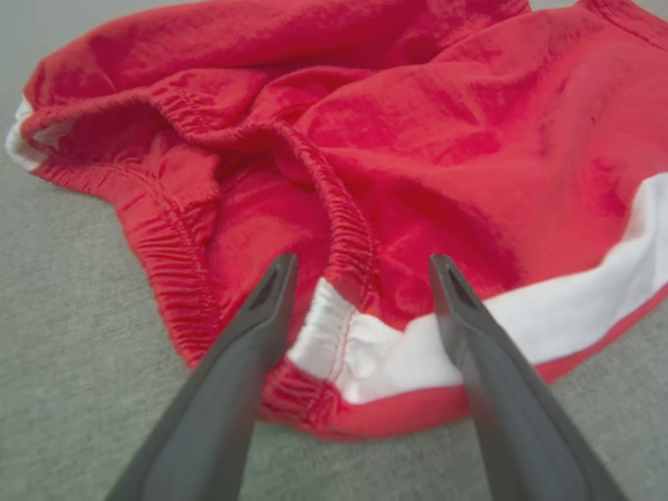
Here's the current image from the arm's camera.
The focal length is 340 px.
**Question:** Distance from camera to point [257, 35]: does it exceed 10 cm?
(A) No
(B) Yes
**Answer:** (B)

**Question:** What depth does the camera see point [137, 30] at?
(A) 15.4 cm
(B) 7.1 cm
(C) 33.4 cm
(D) 3.3 cm
**Answer:** (A)

**Question:** Is point [284, 419] more remote from the camera than point [137, 209]?
(A) No
(B) Yes
**Answer:** (A)

